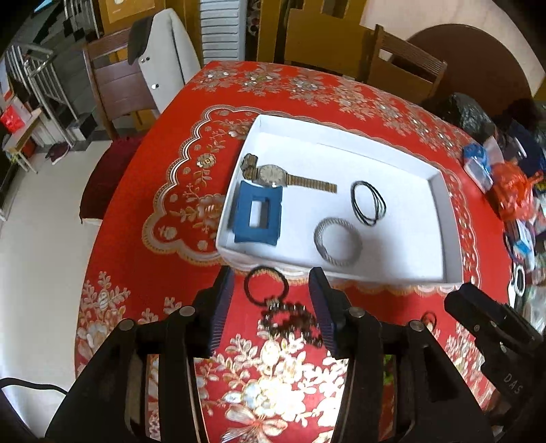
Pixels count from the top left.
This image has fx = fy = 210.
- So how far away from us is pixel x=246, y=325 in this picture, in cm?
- Roughly 19.7 cm.
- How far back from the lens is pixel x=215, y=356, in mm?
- It's roughly 179 mm from the lens.
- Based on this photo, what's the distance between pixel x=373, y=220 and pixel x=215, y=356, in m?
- Straight line: 0.249 m.
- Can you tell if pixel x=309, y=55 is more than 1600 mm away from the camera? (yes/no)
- no
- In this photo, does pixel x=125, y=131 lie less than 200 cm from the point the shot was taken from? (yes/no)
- yes
